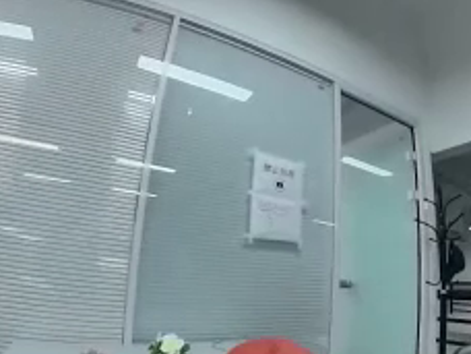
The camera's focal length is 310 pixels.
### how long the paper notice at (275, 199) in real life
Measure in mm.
Looks like 452 millimetres.

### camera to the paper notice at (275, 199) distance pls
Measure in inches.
64.3 inches or so.

